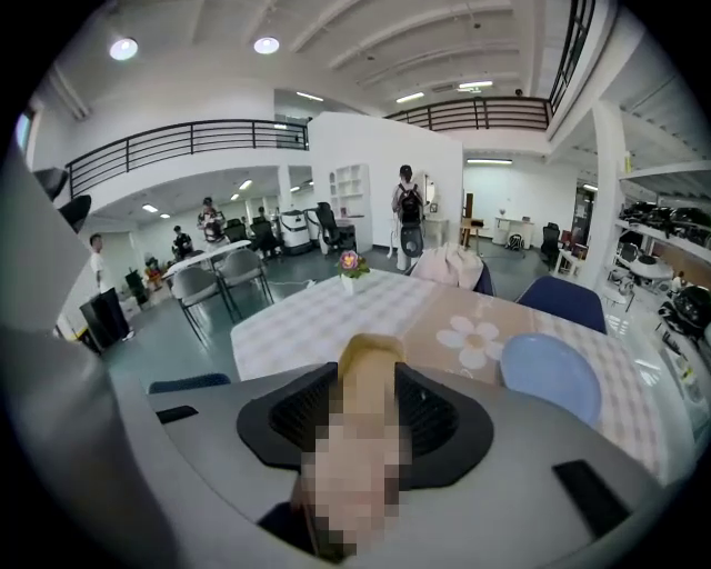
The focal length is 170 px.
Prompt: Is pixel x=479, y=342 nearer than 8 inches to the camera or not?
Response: Nope.

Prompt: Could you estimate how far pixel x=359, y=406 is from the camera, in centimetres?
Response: 23.0 centimetres, roughly.

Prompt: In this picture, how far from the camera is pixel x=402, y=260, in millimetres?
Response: 2599 millimetres from the camera.

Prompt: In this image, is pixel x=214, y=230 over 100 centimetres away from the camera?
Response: Yep.

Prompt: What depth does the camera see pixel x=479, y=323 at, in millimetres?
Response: Pixel x=479, y=323 sits about 395 millimetres away.

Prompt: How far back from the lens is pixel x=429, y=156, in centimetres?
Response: Its depth is about 234.2 centimetres.

